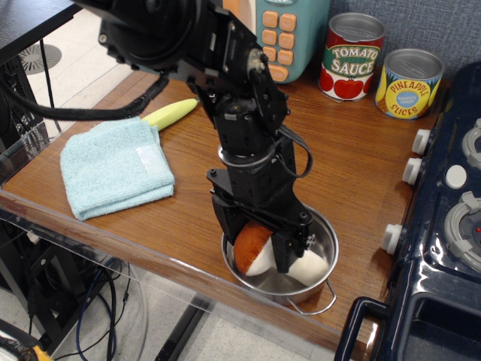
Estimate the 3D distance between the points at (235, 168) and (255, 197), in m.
0.032
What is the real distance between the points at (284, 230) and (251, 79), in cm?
12.0
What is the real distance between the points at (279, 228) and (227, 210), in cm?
5.5
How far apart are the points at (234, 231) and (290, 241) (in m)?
0.072
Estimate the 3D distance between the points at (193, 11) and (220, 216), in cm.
20.8
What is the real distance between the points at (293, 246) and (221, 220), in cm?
7.2
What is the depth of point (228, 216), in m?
0.379
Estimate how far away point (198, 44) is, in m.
0.223
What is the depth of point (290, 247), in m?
0.338
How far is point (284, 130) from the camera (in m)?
0.332
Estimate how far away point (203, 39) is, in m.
0.226
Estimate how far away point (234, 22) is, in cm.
24.0
